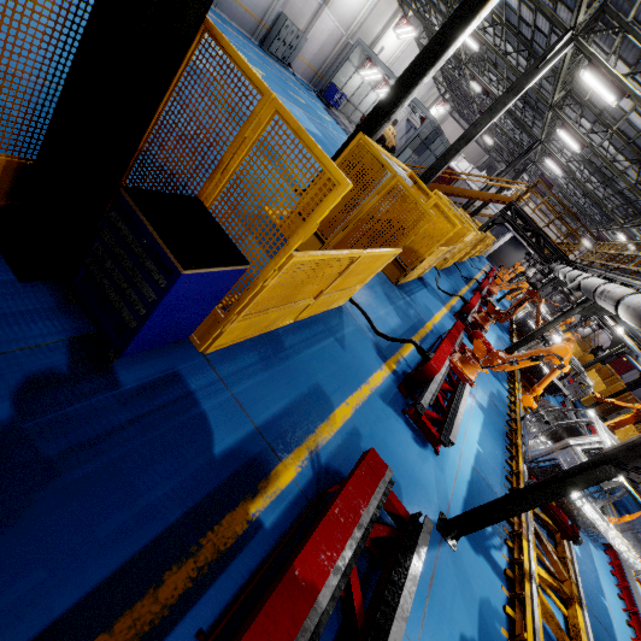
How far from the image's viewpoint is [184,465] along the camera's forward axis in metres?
3.03

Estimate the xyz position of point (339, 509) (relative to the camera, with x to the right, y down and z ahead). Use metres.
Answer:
(0.14, 1.54, 3.08)

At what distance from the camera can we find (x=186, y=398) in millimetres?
3472

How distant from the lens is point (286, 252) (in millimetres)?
3348

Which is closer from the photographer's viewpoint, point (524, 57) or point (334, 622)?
point (334, 622)

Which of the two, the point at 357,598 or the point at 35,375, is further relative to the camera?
the point at 357,598

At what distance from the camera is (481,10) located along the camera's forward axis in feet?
26.7

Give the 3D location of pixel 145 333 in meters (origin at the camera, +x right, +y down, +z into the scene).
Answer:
(-1.41, 0.11, 2.99)

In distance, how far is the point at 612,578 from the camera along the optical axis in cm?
837

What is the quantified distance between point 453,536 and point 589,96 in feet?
73.3

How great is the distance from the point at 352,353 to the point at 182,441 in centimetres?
378

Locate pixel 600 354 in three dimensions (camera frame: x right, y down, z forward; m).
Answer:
(12.71, 1.64, 18.47)

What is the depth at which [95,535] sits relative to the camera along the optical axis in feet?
7.49

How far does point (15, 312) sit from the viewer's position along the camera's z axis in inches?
112

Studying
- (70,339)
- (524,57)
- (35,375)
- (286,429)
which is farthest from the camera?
(524,57)

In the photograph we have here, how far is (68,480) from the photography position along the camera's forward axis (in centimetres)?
237

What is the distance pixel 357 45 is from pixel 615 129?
57.4 feet

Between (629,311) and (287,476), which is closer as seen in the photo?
(287,476)

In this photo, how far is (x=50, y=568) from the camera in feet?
6.65

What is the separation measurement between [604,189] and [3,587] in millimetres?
32973

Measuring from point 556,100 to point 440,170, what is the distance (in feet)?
29.1

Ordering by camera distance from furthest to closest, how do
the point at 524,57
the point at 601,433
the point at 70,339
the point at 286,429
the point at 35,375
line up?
1. the point at 524,57
2. the point at 601,433
3. the point at 286,429
4. the point at 70,339
5. the point at 35,375

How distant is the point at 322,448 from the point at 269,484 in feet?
3.30
